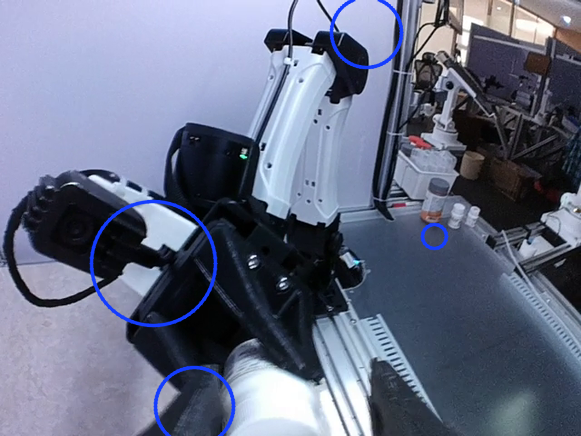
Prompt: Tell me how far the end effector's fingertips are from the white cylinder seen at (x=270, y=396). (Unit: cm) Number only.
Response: 1.5

